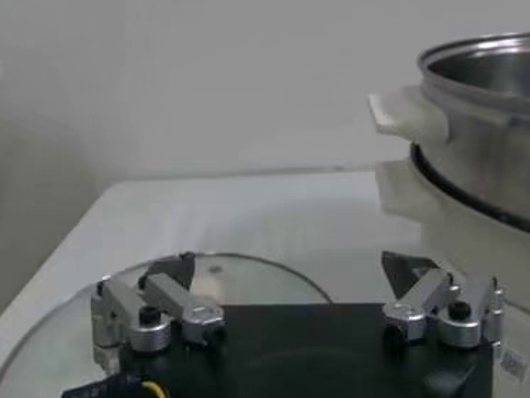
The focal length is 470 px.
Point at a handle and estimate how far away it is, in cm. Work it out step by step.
Pixel: (408, 115)
Edges: (377, 126), (442, 111)
Apparent span = sqrt((442 - 377)^2 + (126 - 111)^2) = 67 px
True span ≈ 4.3 cm
Depth = focal length * true span / apparent span = 470 * 4.3 / 67 = 30.2 cm
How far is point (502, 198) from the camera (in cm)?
26.5
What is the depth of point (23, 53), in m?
0.681
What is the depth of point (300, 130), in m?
0.704
